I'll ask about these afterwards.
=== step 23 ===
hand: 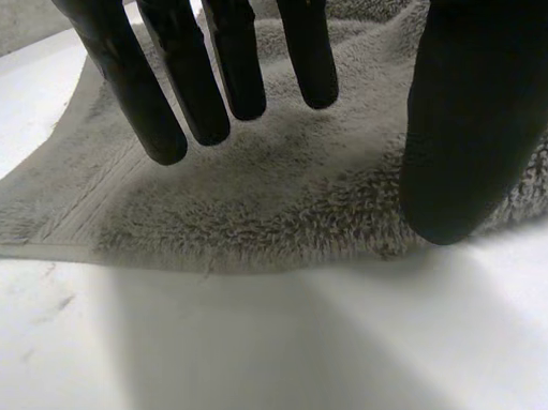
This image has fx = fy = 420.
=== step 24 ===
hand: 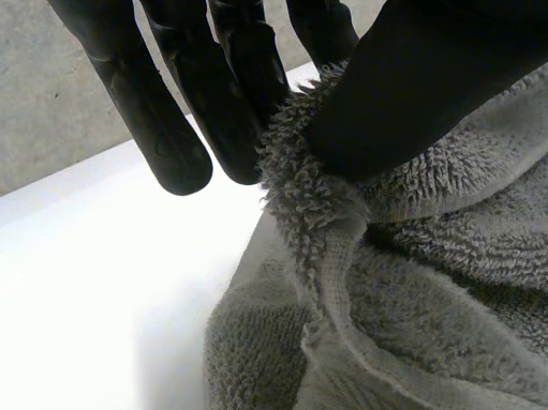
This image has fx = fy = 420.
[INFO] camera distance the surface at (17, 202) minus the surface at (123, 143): -0.099 m
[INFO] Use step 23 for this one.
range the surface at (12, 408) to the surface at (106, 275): 0.046 m
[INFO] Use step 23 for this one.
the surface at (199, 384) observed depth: 0.115 m
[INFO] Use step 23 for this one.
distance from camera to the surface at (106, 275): 0.152 m
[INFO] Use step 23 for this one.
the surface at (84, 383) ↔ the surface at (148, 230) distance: 0.057 m
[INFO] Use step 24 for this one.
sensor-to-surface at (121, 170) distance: 0.531 m
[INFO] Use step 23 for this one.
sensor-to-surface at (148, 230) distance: 0.161 m
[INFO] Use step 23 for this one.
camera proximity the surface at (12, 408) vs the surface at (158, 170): The surface at (12, 408)
